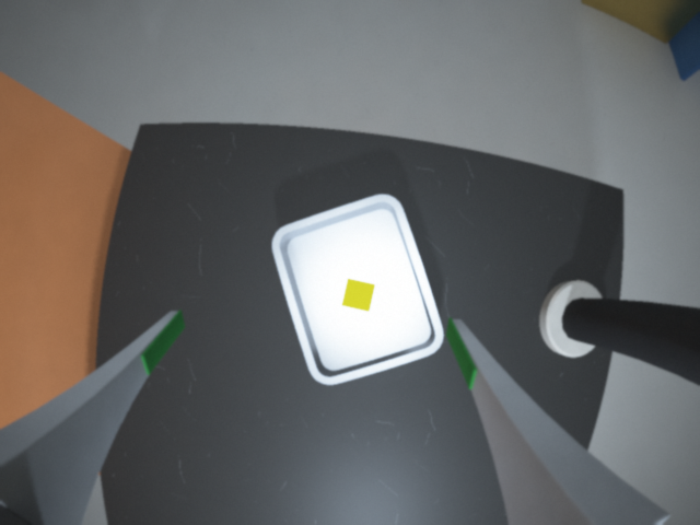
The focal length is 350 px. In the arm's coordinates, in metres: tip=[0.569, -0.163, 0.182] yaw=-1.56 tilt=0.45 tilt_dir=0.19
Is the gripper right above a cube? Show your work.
Cube: at (358, 294)
Spot straight below the gripper: (351, 305)
Offset right in the image ≈ 0.007 m
Offset up in the image ≈ 0.011 m
Image right, in the arm's axes = (cos(yaw), sin(yaw)) = (cos(-1.56), sin(-1.56)) = (0.011, -1.000)
Image up, in the arm's axes = (-sin(yaw), cos(yaw)) = (1.000, 0.011)
Move = offset right * image right + offset up * image up = 0.007 * (0.011, -1.000) + 0.011 * (1.000, 0.011) = (0.011, -0.007) m
Goal = tip + move = (0.569, -0.163) + (0.011, -0.007) = (0.580, -0.170) m
Distance to move = sqrt(0.011^2 + (-0.007)^2) = 0.013 m
Lined up (within 0.02 m)? 0.013 < 0.02, so yes
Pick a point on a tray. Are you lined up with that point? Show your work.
Tray: at (363, 256)
Spot straight below the gripper: (351, 305)
Offset right in the image ≈ 0.011 m
Offset up in the image ≈ 0.053 m
Image right, in the arm's axes = (cos(yaw), sin(yaw)) = (cos(-1.56), sin(-1.56)) = (0.011, -1.000)
Image up, in the arm's axes = (-sin(yaw), cos(yaw)) = (1.000, 0.011)
Move = offset right * image right + offset up * image up = 0.011 * (0.011, -1.000) + 0.053 * (1.000, 0.011) = (0.053, -0.010) m
Goal = tip + move = (0.569, -0.163) + (0.053, -0.010) = (0.622, -0.173) m
Distance to move = sqrt(0.053^2 + (-0.010)^2) = 0.054 m
Lined up (within 0.02 m)? 0.054 >= 0.02, so no
